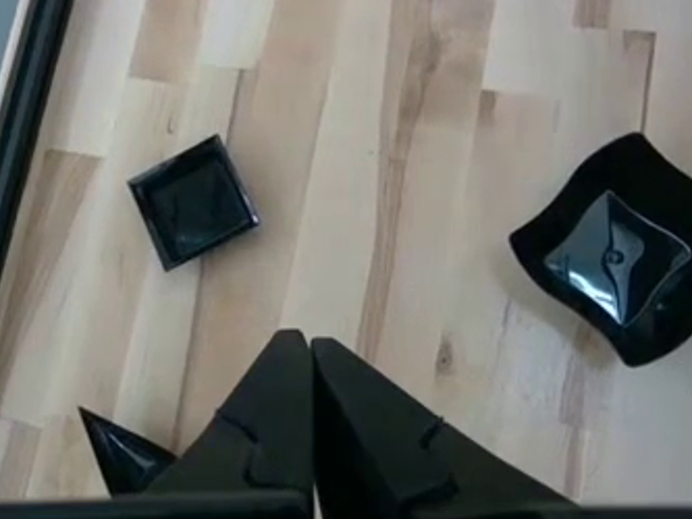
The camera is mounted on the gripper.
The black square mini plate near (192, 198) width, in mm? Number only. 60
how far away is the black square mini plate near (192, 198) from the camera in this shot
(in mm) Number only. 400
